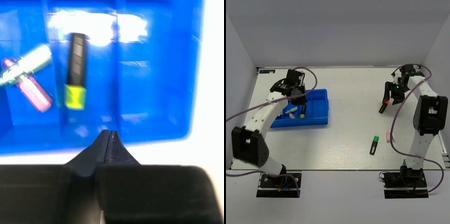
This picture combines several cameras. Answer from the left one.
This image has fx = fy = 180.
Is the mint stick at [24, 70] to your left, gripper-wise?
yes
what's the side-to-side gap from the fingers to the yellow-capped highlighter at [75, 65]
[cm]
left: 5.2 centimeters
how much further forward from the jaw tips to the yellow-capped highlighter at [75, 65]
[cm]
13.2 centimeters
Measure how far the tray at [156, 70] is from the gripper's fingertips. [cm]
17.8 centimeters
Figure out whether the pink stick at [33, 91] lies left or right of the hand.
left
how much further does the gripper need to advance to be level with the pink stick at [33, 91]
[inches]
4.1 inches
